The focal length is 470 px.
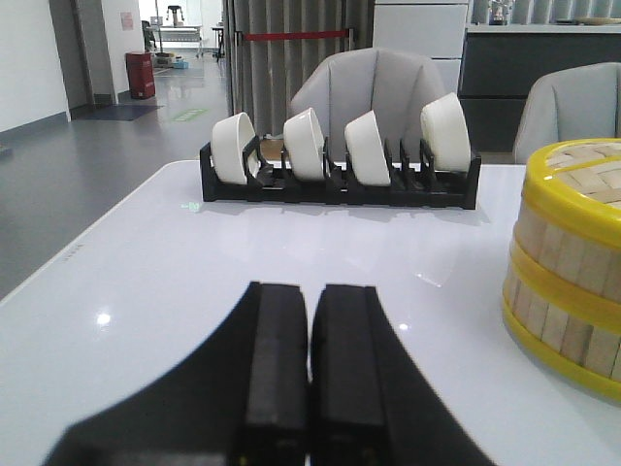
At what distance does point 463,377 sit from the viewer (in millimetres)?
370

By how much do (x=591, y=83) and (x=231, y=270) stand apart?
0.915 meters

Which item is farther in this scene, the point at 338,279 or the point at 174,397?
the point at 338,279

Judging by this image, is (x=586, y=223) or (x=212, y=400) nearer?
(x=212, y=400)

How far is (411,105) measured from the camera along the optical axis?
1453 mm

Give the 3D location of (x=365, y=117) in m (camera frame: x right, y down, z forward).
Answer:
(0.080, -0.138, 0.702)

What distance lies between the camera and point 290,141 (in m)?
0.697

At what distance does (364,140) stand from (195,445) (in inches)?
24.83

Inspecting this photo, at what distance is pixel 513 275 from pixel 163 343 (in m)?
0.309

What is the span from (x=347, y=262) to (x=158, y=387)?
47.4cm

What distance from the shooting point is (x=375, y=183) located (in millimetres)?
695

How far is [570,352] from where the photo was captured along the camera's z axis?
36.2 cm

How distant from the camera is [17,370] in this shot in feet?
1.233

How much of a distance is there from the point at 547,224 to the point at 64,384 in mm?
383

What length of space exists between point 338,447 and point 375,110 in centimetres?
150.5

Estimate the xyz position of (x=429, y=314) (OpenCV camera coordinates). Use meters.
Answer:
(0.111, 0.096, 0.447)

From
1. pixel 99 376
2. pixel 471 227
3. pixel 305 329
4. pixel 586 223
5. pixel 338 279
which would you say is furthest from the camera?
pixel 471 227

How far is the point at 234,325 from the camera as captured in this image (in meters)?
0.095

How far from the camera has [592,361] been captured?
1.149ft

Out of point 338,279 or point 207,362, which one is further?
point 338,279

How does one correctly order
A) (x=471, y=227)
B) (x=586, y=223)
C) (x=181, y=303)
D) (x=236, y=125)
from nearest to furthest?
(x=586, y=223) → (x=181, y=303) → (x=471, y=227) → (x=236, y=125)

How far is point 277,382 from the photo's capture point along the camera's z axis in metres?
0.080

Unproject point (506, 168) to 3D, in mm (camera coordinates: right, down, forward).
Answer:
(359, -79, 878)
